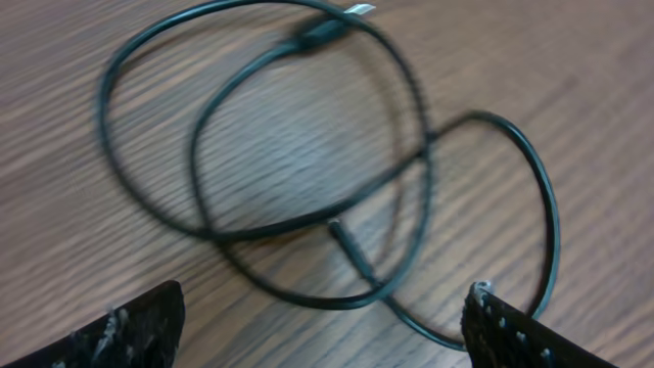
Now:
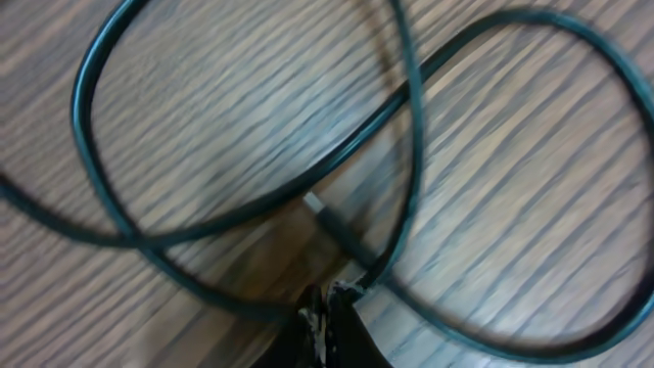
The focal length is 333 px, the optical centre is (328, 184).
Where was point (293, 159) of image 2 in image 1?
[325, 196]
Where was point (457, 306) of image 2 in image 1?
[422, 310]
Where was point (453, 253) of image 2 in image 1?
[422, 274]
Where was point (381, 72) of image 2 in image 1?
[391, 146]
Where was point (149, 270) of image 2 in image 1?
[217, 258]
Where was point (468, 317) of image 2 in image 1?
[429, 319]
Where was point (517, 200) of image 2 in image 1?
[468, 245]
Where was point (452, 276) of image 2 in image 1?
[419, 290]
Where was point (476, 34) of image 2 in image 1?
[455, 132]
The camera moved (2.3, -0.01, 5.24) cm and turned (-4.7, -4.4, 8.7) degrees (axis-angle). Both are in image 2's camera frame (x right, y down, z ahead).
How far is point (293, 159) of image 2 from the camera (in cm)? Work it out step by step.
Match in image 1: (325, 196)
Lens distortion: small
With the camera's turn undone = (325, 196) rotated by (4.7, 4.4, -8.7) degrees = (350, 167)
Shift in x = 350 - 293 = 57 px
Pixels from centre = 350 - 328 = 22 px
Depth = (focal length · move right - pixels from centre · move ahead) / shift = (333 · 2.3 - 22 · 5.24) / 57 = (765.9 - 115.28) / 57 = 650.62 / 57 = 11.4 cm
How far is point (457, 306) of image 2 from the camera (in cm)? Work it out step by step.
Match in image 1: (422, 310)
Lens distortion: small
With the camera's turn undone = (422, 310) rotated by (4.7, 4.4, -8.7) degrees = (464, 265)
Shift in y = 265 - 306 = -41 px
Pixels from centre = 265 - 184 = 81 px
Depth = (focal length · move down - pixels from centre · move ahead) / shift = (333 · (-0.01) - 81 · 5.24) / (-41) = (-3.33 - 424.44) / (-41) = -427.77 / (-41) = 10.4 cm
